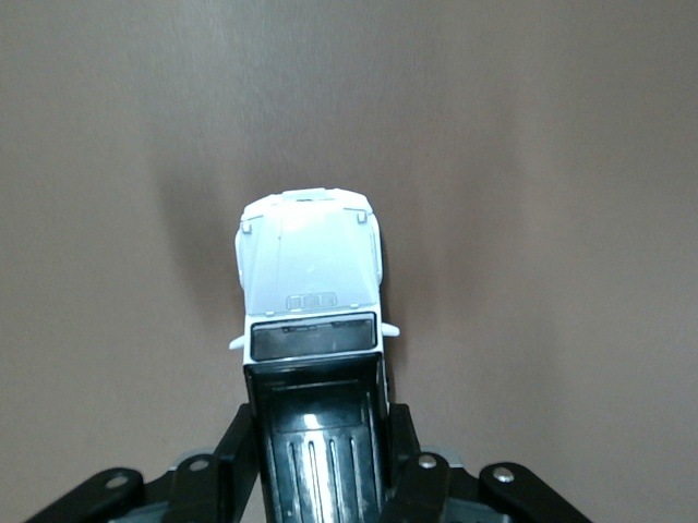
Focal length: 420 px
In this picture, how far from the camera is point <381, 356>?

14.1 cm

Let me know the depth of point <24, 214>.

16.2 cm

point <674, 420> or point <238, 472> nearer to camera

point <238, 472>

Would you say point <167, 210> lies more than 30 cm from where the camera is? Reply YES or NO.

NO

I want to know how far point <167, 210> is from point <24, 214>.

5.5 cm

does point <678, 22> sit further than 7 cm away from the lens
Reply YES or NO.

YES

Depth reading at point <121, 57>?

15.5 cm

